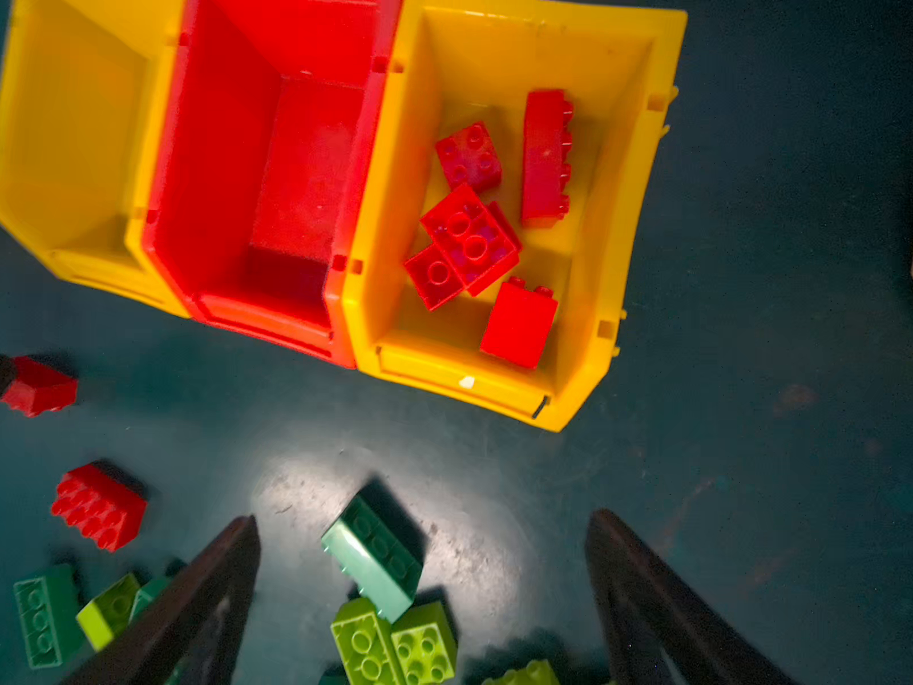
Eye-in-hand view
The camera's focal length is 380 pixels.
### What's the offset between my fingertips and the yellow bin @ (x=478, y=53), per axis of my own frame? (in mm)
30 to the right / 118 up / 168 forward

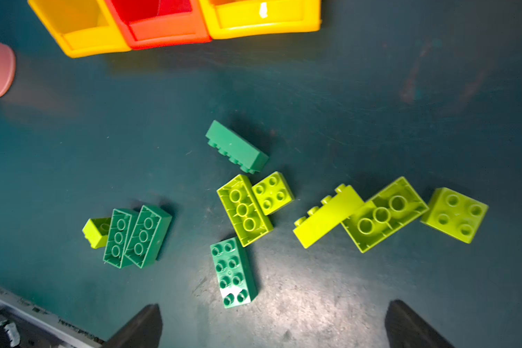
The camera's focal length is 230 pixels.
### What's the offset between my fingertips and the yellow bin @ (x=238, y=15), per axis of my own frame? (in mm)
32 to the left / 131 up / 224 forward

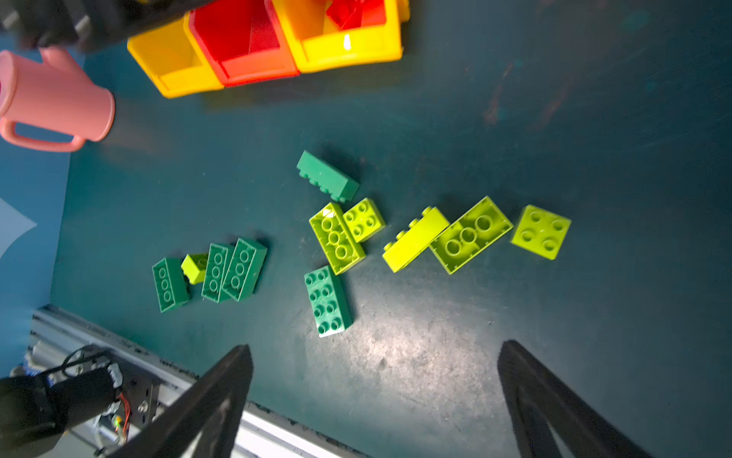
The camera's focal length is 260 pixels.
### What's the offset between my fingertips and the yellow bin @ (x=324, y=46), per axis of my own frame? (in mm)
48 to the left / 120 up / 251 forward

